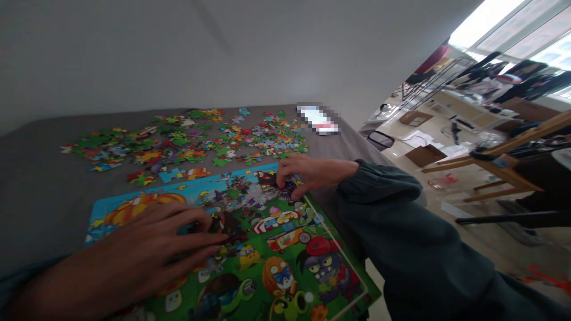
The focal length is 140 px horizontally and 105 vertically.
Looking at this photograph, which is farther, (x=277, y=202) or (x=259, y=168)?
(x=259, y=168)

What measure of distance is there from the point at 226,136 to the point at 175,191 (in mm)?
175

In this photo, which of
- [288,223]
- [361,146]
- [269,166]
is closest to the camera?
[288,223]

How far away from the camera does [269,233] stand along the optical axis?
0.214 meters

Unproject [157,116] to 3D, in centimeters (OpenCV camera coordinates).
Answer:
(-29.4, -13.1, 31.7)

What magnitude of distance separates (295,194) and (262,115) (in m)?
0.307

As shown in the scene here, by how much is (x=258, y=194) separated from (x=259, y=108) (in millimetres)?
337

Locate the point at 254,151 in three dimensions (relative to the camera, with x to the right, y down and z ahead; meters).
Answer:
(-0.079, -0.028, 0.318)

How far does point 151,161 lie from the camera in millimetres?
250

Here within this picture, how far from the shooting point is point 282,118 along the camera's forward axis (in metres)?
0.420

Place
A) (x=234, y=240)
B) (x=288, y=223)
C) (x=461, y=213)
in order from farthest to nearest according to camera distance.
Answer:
(x=461, y=213)
(x=288, y=223)
(x=234, y=240)

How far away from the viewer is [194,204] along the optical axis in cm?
22.2

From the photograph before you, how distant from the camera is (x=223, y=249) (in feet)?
0.624

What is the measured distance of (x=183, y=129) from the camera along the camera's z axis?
0.315 metres

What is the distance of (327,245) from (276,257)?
8.0cm

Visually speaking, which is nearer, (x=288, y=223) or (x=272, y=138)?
(x=288, y=223)

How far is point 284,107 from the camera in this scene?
0.461 m

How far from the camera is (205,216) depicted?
173 mm

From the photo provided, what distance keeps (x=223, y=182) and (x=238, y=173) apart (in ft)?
0.107

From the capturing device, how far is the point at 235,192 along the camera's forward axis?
248mm

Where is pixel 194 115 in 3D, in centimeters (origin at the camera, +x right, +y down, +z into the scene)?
(-23.1, -14.8, 34.7)

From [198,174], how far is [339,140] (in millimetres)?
360

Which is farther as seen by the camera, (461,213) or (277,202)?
(461,213)
